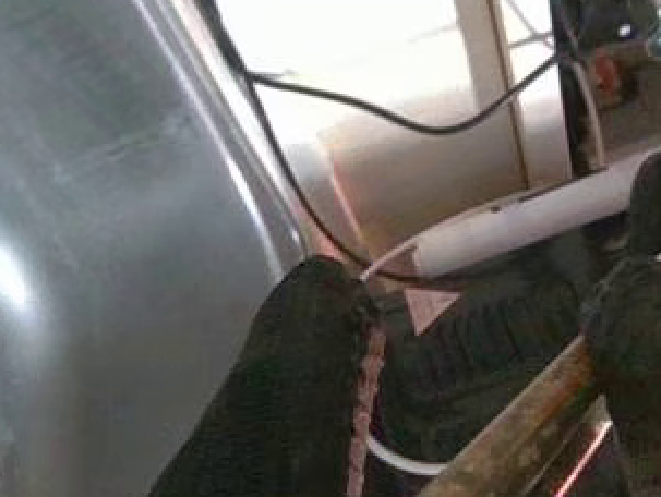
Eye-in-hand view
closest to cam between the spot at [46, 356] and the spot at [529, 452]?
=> The spot at [529, 452]
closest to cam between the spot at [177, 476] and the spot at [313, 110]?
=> The spot at [177, 476]
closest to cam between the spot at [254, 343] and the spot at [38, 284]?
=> The spot at [254, 343]
